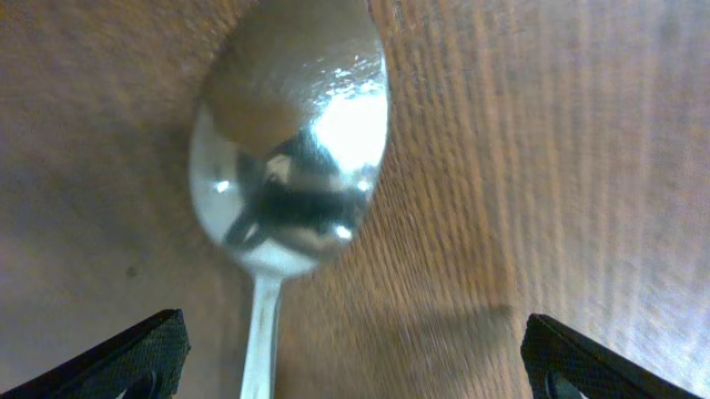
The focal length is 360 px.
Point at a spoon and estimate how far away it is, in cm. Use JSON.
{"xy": [290, 134], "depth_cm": 8.7}
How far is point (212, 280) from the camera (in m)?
0.110
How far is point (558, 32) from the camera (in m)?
0.073
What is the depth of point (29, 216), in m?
0.108
